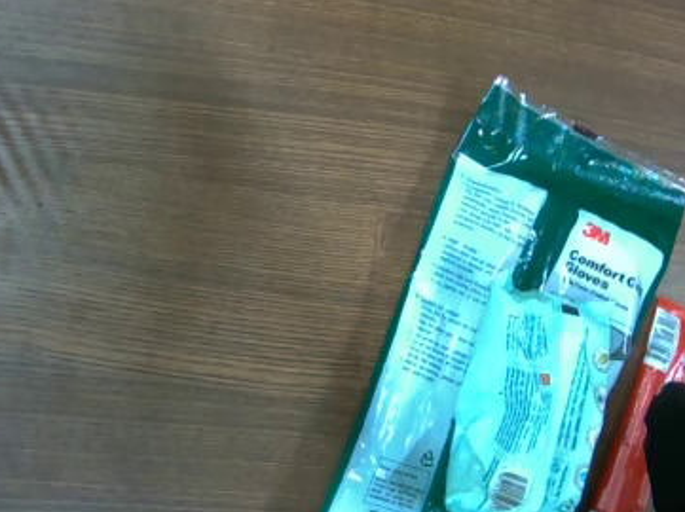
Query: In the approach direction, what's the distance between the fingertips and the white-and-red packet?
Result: around 8.2 inches
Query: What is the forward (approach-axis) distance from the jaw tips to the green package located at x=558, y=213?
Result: around 8.7 inches
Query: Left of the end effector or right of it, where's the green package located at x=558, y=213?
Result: right
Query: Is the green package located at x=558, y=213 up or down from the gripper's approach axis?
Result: down
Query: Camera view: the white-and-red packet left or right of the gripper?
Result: right
